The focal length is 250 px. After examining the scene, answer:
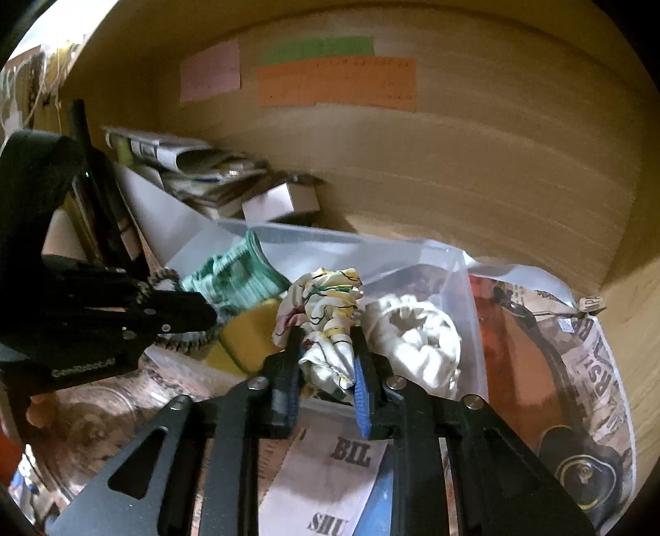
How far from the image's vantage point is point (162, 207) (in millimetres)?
259

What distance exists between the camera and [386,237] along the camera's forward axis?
1.080ft

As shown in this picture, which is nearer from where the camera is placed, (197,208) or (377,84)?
(377,84)

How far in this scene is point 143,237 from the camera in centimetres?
24.9

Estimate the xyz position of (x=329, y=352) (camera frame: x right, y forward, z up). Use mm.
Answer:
(2, 101, -33)

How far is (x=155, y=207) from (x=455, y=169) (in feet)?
1.16

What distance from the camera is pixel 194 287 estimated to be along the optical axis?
190mm

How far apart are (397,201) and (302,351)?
246 mm

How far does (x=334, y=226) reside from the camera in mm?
353

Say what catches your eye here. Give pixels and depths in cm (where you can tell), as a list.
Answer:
- dark bottle [103,205]
- floral cloth scrunchie [325,317]: 12.7 cm
- small white box [280,202]: 28.1 cm
- clear plastic bin [470,330]
- white scrunchie [417,334]

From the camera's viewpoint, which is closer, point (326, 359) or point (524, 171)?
point (326, 359)

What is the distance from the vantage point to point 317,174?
31.9 cm

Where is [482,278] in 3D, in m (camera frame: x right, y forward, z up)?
(0.211, 0.293, -0.006)

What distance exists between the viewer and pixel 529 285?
259mm

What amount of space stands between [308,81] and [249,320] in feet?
0.92

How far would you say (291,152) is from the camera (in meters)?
0.32

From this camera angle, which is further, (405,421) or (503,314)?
(503,314)

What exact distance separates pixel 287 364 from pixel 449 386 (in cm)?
8.1
